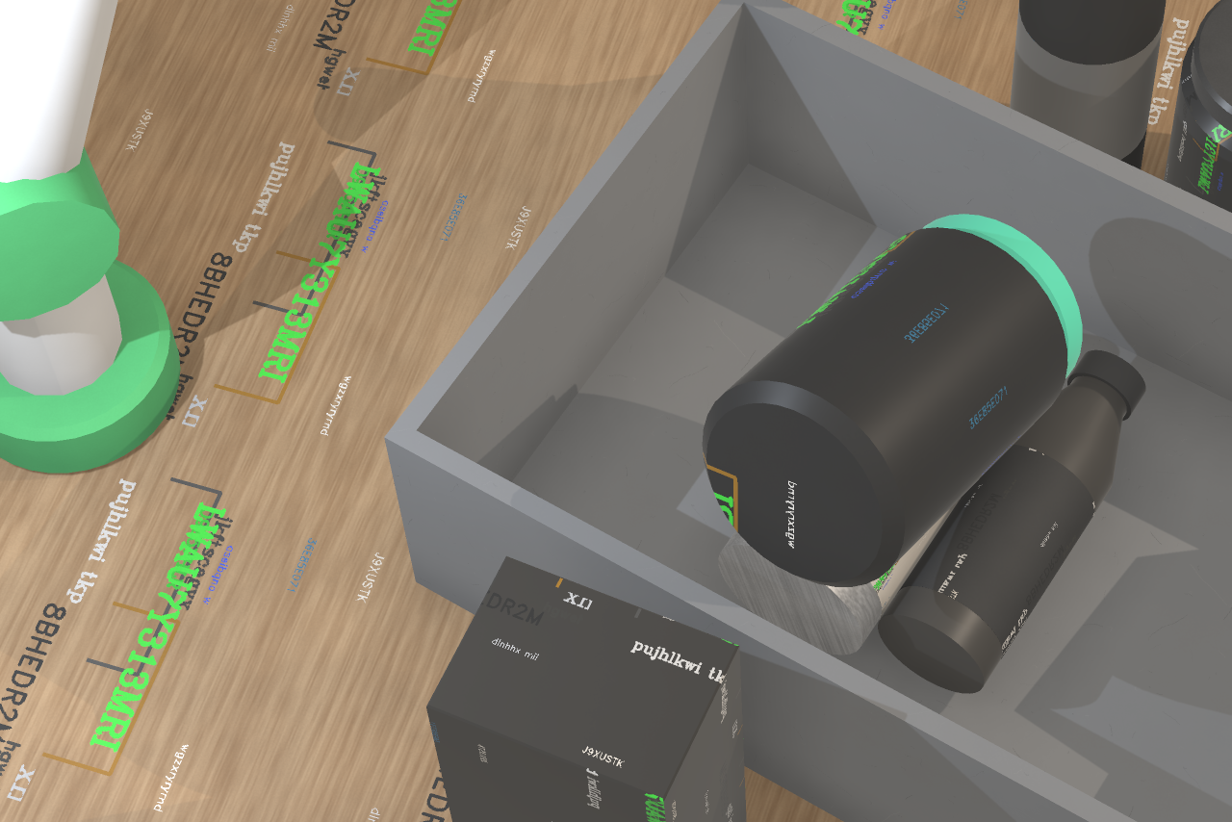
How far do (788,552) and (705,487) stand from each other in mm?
159

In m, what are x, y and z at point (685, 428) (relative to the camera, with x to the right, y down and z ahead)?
(0.030, 0.008, 1.411)

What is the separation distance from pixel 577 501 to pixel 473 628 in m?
0.212

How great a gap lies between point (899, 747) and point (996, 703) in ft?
0.393

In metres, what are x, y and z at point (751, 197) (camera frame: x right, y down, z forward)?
(0.060, -0.095, 1.471)

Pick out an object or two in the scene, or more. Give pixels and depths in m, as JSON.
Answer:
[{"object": "bottle", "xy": [1013, 532], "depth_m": 1.323}]

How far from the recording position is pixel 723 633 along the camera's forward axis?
1240 mm

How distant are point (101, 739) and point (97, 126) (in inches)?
12.21

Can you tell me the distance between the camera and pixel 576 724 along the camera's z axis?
116.8 centimetres

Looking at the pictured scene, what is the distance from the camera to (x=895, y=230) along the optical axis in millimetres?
1453

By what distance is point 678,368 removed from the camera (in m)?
1.427

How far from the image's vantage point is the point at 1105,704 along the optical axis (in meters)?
1.335

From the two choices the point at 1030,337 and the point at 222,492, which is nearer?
the point at 1030,337

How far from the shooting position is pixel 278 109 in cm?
151.2

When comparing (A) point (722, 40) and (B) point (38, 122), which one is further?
(A) point (722, 40)

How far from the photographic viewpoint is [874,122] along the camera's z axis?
4.575 ft

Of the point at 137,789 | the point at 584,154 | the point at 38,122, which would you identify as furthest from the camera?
the point at 584,154

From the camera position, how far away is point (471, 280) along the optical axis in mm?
1459
